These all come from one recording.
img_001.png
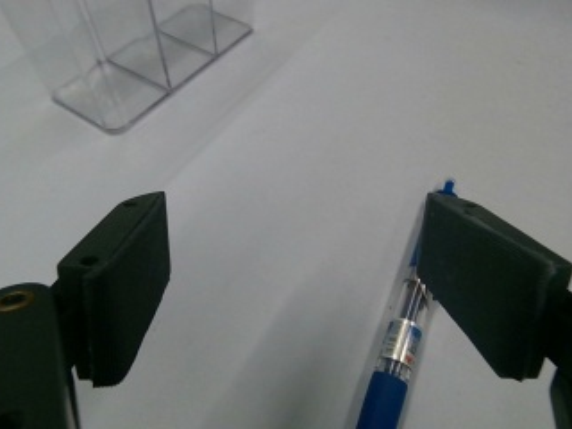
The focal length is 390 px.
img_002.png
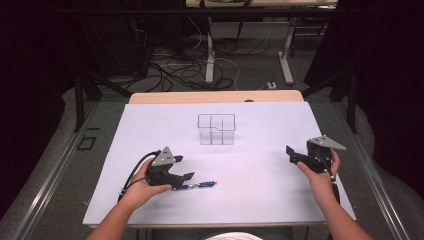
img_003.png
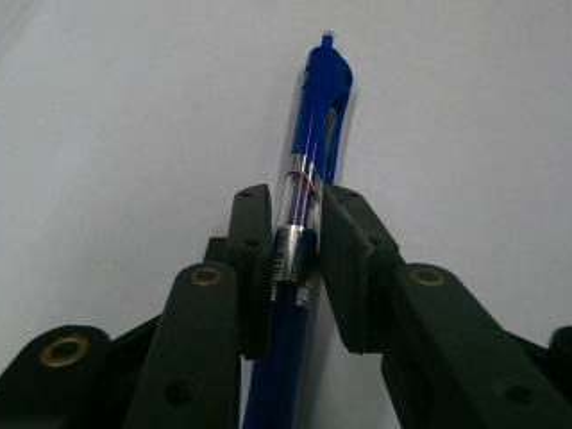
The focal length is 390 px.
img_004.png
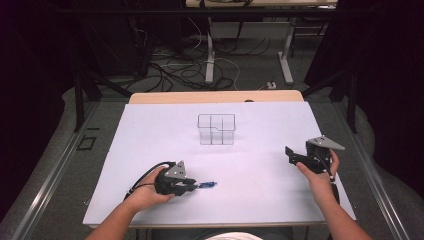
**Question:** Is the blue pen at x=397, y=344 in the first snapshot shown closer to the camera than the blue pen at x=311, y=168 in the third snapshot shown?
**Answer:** no

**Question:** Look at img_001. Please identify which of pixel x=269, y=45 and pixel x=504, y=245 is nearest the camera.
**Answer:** pixel x=504, y=245

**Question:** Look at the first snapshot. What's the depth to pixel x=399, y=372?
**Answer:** 5.3 inches

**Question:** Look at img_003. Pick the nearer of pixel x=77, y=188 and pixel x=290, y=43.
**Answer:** pixel x=77, y=188

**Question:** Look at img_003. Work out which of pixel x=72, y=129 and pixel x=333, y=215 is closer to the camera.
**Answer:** pixel x=333, y=215

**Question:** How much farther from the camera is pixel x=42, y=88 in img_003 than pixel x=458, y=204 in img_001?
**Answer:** 1.6 inches

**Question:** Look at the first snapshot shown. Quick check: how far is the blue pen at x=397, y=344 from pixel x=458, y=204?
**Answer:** 2.6 inches

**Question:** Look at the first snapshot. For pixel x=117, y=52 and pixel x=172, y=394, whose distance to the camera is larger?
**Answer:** pixel x=117, y=52

